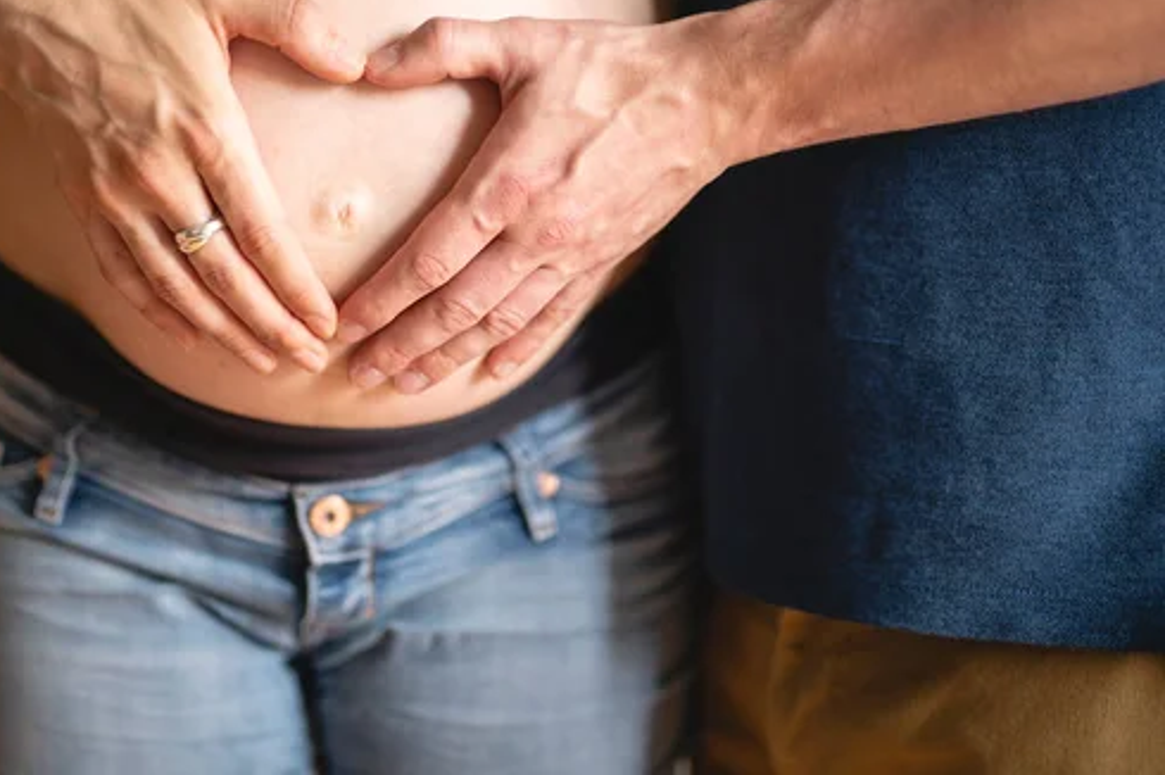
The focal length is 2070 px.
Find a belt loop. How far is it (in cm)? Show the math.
Pixel: (531, 488)
Edges: (514, 431), (545, 540)
Size in pixels = sqrt((545 - 514)^2 + (540 - 431)^2) = 113 px
True size: about 5.3 cm
Depth = focal length * true size / size in pixels = 2070 * 5.3 / 113 = 97.1 cm
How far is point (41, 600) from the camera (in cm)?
96.4
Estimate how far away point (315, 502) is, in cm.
93.8
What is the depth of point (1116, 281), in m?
0.81
